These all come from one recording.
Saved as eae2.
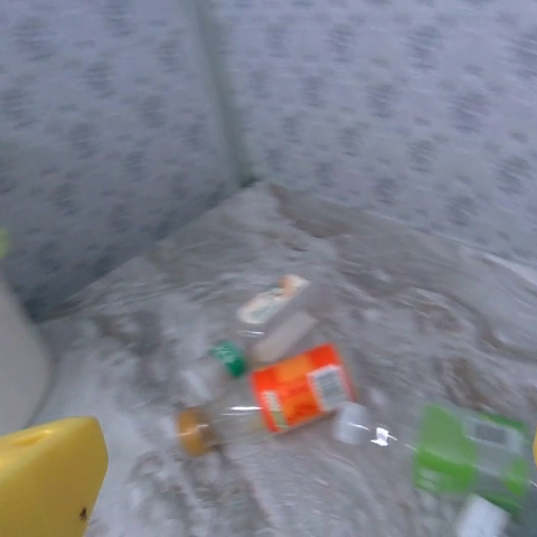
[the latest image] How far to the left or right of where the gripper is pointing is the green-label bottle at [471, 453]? I'd say 10.5 centimetres right.
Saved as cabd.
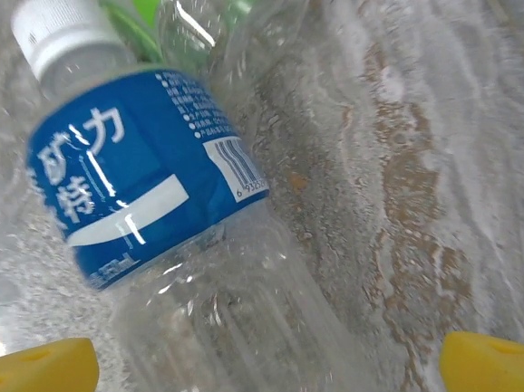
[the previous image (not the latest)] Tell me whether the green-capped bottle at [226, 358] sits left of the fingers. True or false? true
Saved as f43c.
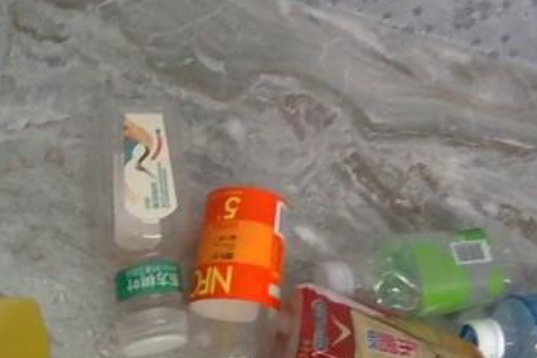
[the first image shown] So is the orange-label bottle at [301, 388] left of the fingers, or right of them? Left!
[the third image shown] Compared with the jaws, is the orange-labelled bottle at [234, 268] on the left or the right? Going by the photo, left.
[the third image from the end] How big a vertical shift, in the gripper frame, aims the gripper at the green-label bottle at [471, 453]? I'd say 16.7 centimetres down.
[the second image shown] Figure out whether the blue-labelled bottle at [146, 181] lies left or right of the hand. Should be left.
